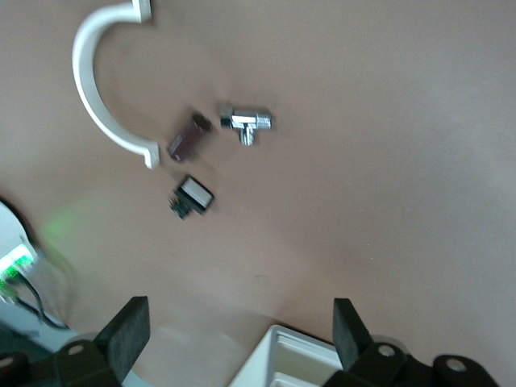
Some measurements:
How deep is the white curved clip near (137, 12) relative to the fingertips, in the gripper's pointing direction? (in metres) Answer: roughly 0.171 metres
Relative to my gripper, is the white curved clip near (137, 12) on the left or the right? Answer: left
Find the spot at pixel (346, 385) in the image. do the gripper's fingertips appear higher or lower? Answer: higher
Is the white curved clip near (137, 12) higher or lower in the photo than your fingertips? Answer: higher
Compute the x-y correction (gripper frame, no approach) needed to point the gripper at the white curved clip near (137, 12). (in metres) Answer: left 0.115 metres and up 0.235 metres
